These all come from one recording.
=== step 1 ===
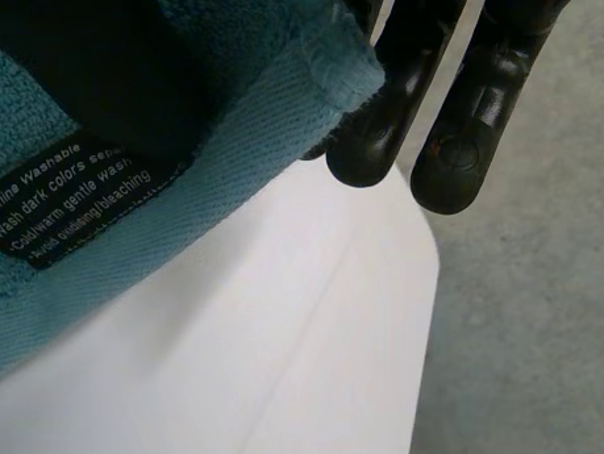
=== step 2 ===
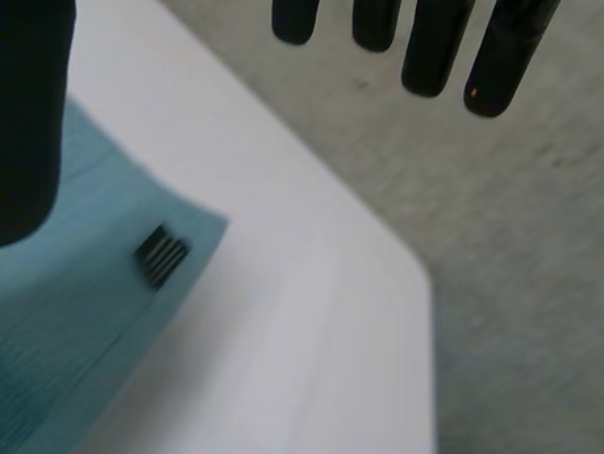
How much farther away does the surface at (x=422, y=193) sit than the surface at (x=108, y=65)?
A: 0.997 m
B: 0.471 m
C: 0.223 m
C
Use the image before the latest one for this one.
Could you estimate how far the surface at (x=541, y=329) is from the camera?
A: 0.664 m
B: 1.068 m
A
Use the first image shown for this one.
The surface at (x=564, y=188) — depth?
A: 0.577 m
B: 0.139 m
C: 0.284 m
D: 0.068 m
A
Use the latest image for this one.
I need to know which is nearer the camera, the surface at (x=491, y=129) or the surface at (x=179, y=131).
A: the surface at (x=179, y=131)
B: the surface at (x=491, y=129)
A
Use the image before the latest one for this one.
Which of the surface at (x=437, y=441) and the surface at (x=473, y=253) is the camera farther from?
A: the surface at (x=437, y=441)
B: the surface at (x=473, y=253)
A
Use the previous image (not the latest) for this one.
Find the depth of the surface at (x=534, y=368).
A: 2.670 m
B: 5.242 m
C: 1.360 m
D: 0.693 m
D
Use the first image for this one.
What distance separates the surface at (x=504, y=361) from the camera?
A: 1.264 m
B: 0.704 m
B
